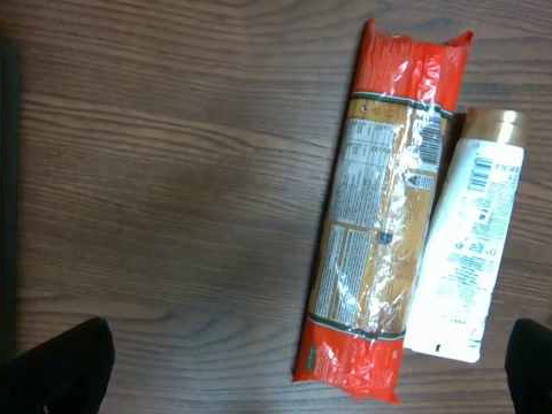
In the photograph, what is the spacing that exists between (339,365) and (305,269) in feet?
0.268

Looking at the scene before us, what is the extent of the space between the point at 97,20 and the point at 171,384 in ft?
1.029

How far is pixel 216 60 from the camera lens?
310 mm

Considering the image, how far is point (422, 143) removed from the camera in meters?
0.274

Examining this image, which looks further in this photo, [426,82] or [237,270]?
[237,270]

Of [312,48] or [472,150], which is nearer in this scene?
[472,150]

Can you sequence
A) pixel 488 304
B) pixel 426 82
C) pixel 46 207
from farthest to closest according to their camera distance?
pixel 46 207 > pixel 488 304 > pixel 426 82

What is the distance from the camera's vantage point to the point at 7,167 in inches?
12.55

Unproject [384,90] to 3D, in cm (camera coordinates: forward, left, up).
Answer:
(27.5, -8.2, 8.8)

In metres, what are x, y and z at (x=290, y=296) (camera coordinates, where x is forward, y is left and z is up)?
(0.327, -0.013, -0.078)

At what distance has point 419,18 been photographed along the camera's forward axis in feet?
0.996

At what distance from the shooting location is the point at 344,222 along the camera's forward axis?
28.9 cm

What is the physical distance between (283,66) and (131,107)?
0.129 meters

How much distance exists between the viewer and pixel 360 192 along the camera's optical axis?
284 mm

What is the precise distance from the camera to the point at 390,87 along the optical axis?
27.4 cm

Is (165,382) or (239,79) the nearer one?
(239,79)

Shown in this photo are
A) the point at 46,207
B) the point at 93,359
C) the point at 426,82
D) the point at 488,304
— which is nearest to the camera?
the point at 93,359

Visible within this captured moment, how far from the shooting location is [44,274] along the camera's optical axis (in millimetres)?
330

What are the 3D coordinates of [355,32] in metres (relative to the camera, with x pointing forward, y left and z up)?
(0.306, -0.067, 0.145)

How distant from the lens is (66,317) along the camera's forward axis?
1.094ft

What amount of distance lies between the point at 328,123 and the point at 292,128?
30 millimetres

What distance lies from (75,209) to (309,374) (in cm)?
23.8

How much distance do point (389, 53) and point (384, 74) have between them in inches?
0.62
